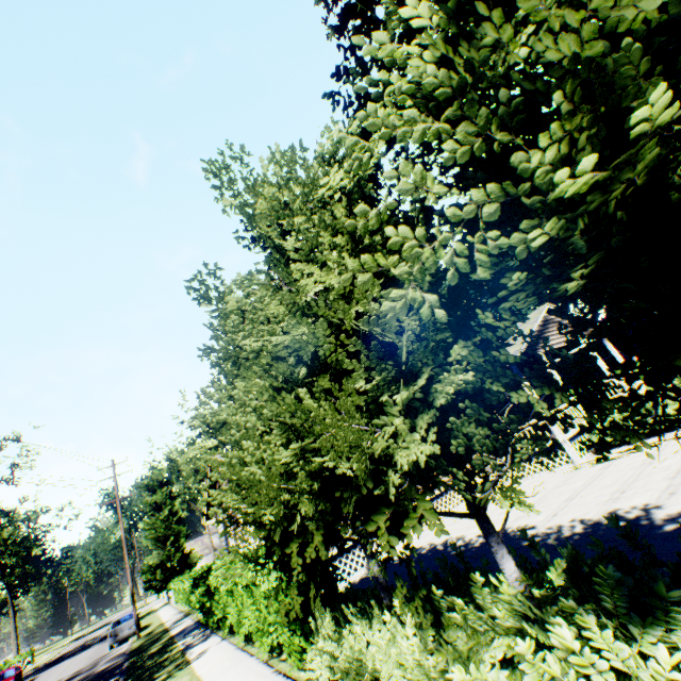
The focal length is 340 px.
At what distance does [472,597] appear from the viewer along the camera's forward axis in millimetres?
3527

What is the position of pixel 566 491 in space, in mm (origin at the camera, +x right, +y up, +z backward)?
(6936, -4619, -10445)

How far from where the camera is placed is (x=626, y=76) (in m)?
1.01

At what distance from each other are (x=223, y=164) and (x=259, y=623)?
10.5 meters

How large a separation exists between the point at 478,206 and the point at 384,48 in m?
1.18

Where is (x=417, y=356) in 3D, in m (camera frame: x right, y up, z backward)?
(0.67, -0.14, -2.97)

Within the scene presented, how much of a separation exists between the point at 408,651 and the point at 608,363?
4557 cm

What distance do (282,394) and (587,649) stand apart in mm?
2928

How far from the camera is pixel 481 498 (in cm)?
304

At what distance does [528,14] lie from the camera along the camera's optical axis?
1537mm

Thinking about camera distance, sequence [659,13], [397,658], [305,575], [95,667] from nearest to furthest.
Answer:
[659,13] < [397,658] < [305,575] < [95,667]

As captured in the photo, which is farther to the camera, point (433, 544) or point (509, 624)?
point (433, 544)

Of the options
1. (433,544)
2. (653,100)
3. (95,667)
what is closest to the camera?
(653,100)

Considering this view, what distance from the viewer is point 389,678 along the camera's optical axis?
14.3 ft

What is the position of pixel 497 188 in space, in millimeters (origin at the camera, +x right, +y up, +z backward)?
(654, 632, -1420)

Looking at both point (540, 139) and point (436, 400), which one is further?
point (436, 400)

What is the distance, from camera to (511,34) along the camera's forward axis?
4.12 ft

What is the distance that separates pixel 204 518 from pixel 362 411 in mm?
21014

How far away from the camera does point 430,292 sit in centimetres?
384

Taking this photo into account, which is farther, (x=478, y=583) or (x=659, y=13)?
(x=478, y=583)

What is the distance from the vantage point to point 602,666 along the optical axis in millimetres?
2207

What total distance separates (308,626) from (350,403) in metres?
6.42

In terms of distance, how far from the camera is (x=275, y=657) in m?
8.01
